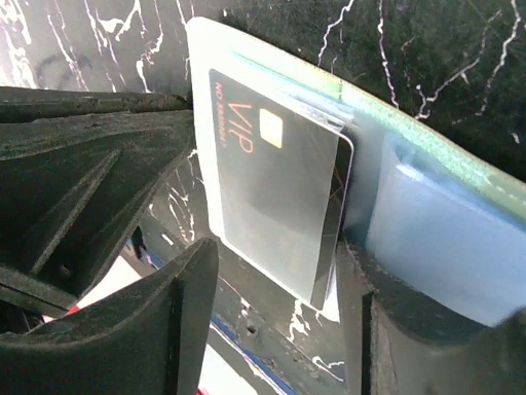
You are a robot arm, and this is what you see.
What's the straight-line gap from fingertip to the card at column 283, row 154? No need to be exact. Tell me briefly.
roughly 3 centimetres

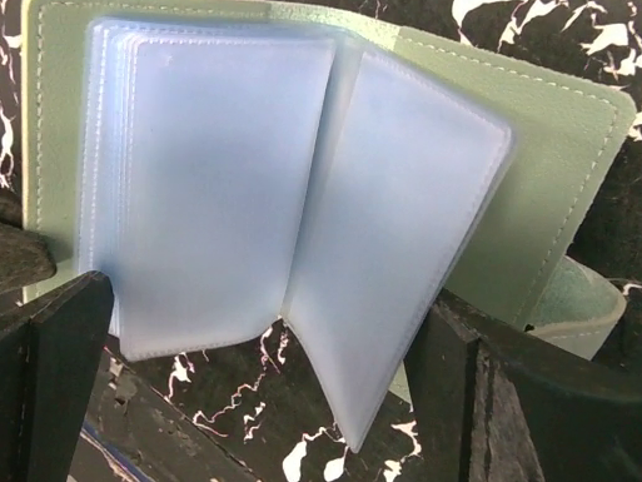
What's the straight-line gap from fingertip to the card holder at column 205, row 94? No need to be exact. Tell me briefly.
roughly 5 centimetres

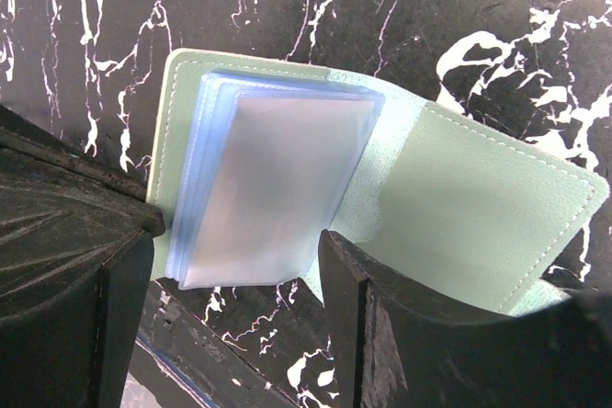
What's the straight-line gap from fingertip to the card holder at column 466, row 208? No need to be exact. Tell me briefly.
roughly 8 centimetres

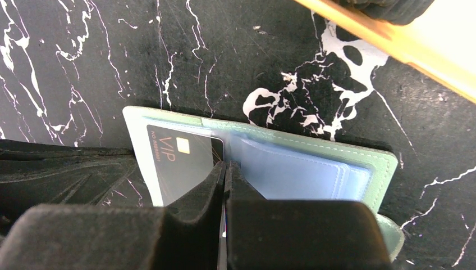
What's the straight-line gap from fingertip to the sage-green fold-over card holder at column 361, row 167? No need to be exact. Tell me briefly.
roughly 7 centimetres

